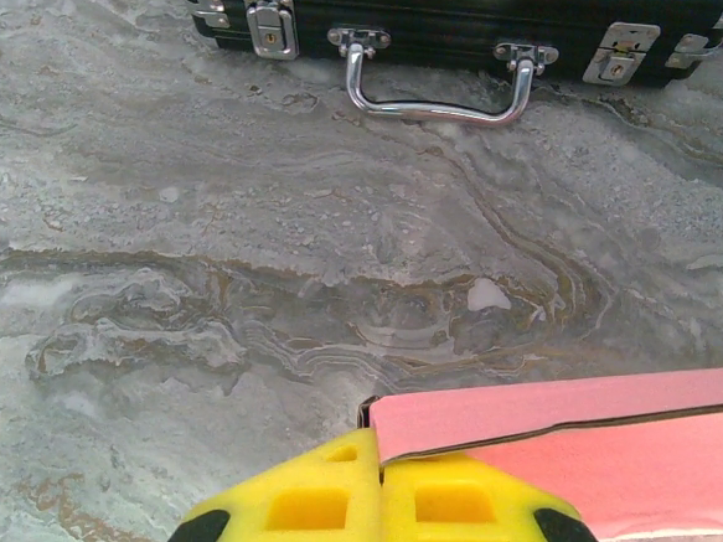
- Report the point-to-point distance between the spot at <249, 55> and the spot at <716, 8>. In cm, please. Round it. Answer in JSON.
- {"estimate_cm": 26}
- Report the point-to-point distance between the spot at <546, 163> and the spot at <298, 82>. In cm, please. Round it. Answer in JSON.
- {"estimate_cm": 16}
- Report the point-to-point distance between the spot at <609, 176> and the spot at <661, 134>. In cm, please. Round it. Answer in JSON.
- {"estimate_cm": 5}
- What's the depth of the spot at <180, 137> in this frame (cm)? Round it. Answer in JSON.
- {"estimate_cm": 29}
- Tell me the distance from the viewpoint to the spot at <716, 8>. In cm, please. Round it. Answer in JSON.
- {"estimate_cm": 24}
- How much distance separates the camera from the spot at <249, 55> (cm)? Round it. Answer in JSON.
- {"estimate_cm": 31}
